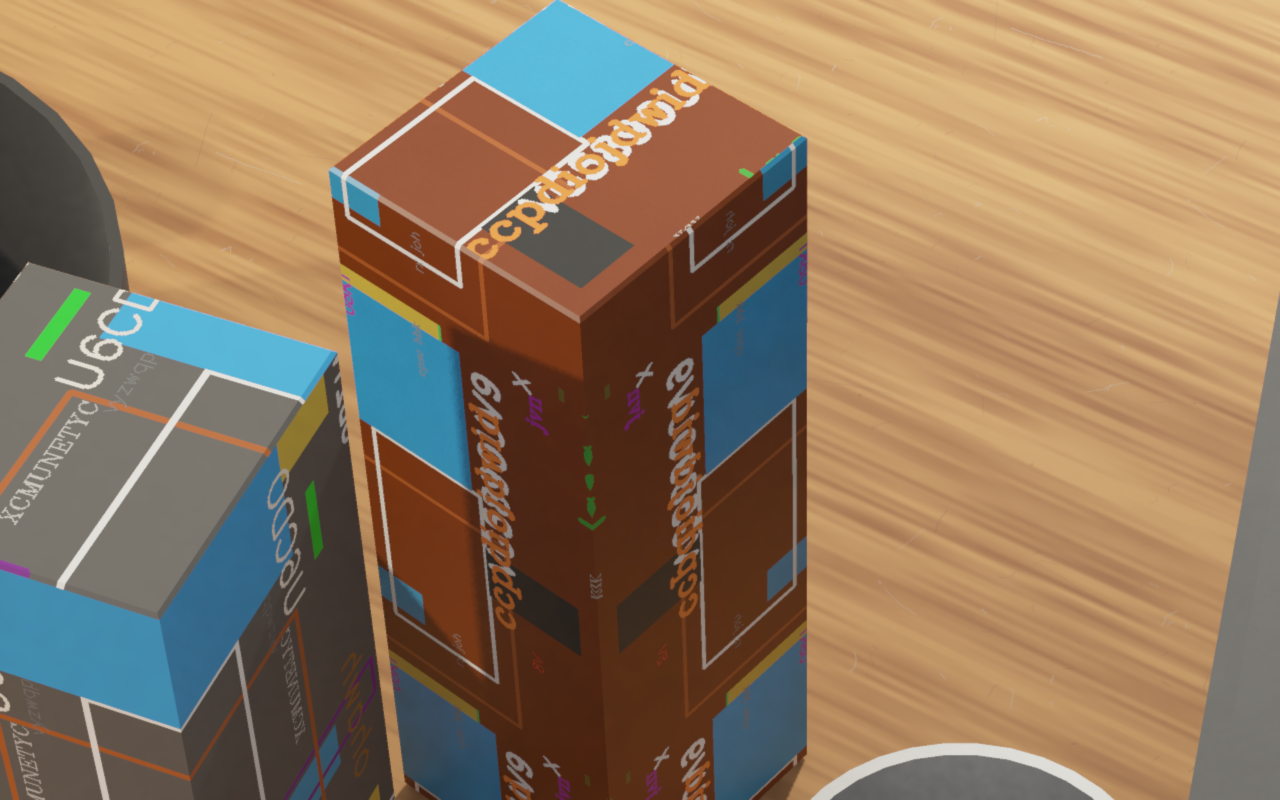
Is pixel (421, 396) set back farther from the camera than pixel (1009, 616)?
No
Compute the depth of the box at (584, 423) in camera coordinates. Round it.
73 centimeters
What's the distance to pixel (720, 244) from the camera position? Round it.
74 centimeters
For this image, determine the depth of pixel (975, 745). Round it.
78 centimeters
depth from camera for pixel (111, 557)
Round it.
67 centimeters
